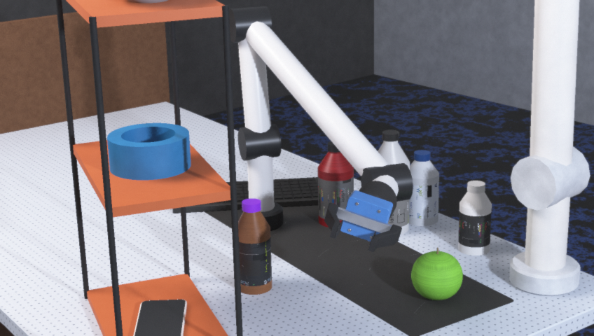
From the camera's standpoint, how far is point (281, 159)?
232.2cm

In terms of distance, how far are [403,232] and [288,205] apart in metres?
0.26

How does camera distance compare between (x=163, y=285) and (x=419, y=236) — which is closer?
(x=163, y=285)

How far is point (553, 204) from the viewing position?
5.277ft

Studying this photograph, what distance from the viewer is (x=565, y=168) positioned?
1597 millimetres

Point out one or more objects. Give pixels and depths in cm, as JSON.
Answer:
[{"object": "bottle", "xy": [333, 181], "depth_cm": 190.2}]

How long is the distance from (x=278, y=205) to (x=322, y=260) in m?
0.20

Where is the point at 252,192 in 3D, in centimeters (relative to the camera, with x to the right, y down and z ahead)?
(-8.2, 4.6, 191.6)

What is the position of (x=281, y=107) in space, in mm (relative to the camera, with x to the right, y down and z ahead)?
(-83, -336, 5773)

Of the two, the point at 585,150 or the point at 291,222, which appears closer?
the point at 291,222

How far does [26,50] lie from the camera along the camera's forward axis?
2.54 metres

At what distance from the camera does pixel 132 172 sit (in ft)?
4.68

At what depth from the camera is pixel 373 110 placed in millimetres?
5679

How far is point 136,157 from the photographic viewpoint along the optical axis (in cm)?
141.7

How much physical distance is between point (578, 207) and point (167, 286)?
289.9cm

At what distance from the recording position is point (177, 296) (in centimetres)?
164.2

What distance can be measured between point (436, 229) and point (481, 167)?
288.4cm
